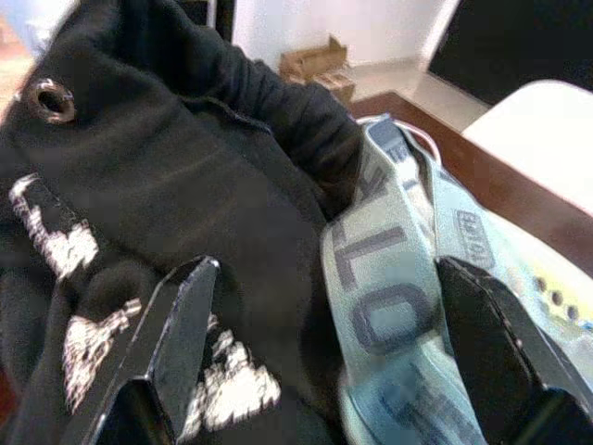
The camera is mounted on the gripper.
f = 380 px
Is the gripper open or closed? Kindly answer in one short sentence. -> The gripper is open.
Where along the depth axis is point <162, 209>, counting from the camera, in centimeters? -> 12.2 centimetres.
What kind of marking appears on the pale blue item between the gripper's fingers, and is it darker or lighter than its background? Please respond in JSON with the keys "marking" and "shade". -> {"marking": "large printed letters", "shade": "darker"}
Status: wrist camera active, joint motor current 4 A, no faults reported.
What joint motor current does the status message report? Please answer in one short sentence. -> The reported joint motor current is 4 A.
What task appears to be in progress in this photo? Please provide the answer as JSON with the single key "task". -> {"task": "handling clothing or fabric items, possibly sorting or folding them"}
